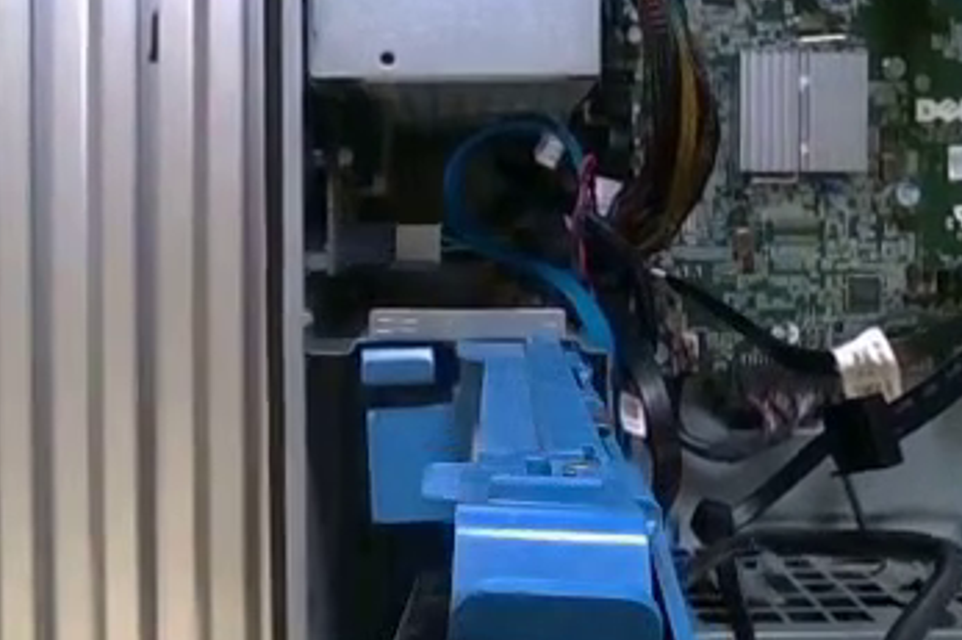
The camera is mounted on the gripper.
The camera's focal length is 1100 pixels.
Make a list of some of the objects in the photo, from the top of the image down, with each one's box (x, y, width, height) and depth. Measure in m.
- blue cable: [444, 116, 171, 241], 0.294 m
- black cable: [582, 213, 81, 133], 0.304 m
- black cable: [613, 310, 69, 197], 0.288 m
- black cable: [679, 413, 86, 52], 0.378 m

